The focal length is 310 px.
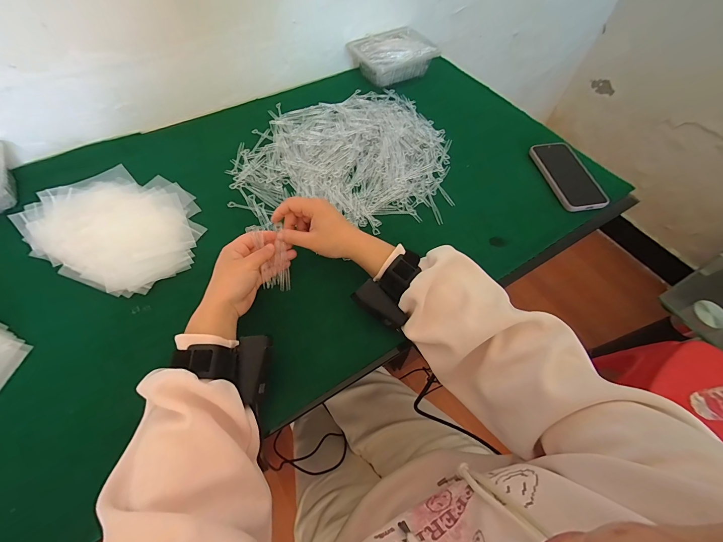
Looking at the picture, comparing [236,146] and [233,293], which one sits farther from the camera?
[236,146]

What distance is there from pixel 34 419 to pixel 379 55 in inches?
31.98

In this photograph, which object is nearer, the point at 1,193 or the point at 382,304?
the point at 382,304

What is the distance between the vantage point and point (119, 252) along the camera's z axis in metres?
0.438

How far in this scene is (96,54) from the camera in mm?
500

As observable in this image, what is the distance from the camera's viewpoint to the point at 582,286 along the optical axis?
1311mm

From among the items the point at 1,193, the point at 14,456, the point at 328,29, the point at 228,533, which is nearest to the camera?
the point at 228,533

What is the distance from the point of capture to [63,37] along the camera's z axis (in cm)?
47.1

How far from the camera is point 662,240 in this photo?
125.5 centimetres

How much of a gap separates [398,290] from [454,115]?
1.414 feet

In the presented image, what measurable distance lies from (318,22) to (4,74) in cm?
52.5

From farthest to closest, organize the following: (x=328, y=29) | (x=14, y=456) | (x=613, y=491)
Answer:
(x=328, y=29)
(x=14, y=456)
(x=613, y=491)

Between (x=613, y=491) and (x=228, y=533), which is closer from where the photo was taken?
(x=613, y=491)

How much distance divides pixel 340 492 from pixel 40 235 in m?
0.592

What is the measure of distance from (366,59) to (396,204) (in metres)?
0.363

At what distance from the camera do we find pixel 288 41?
0.625m

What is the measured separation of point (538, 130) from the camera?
634mm

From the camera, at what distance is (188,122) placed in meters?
0.627

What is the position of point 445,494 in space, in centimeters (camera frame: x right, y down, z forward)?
(8.5, 22.7, 31.8)

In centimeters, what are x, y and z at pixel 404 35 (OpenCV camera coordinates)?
(9.7, -53.7, 71.4)

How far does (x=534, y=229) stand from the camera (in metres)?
0.499

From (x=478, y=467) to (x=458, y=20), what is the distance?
0.986m

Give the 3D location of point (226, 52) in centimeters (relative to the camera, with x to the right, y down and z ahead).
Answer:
(-24.8, -40.2, 57.7)
